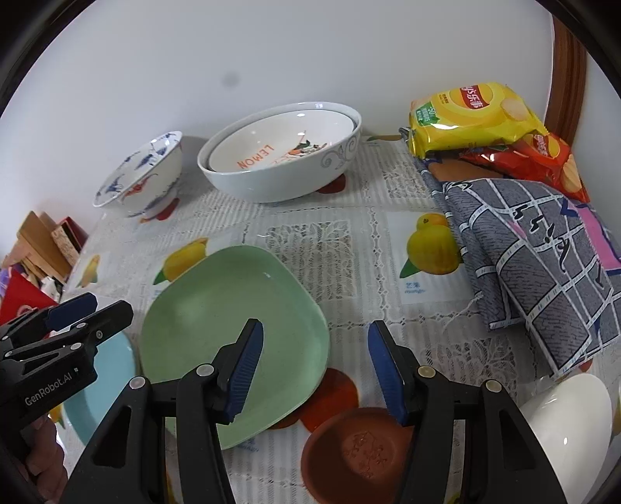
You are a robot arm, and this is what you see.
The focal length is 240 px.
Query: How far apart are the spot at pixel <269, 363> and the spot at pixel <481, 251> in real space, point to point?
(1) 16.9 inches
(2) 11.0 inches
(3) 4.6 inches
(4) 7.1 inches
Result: (4)
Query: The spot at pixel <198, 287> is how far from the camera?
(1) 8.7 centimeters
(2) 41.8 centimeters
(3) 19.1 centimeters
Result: (3)
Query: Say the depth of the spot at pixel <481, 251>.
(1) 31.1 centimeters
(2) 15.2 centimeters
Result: (2)
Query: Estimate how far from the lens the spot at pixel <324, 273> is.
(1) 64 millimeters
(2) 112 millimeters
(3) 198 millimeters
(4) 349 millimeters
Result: (3)
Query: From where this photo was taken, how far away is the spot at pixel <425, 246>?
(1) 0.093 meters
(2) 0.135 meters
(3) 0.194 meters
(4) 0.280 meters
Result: (3)
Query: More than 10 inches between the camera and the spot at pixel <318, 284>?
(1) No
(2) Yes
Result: (1)
